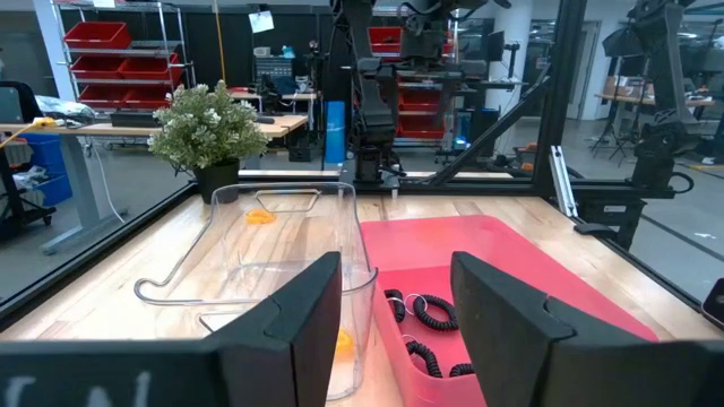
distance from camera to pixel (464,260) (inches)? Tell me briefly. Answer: Seen from the camera, pixel (464,260) lies at a depth of 3.9 inches.
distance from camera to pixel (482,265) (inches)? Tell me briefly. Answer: Seen from the camera, pixel (482,265) lies at a depth of 3.7 inches.
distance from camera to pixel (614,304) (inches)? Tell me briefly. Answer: Seen from the camera, pixel (614,304) lies at a depth of 11.7 inches.
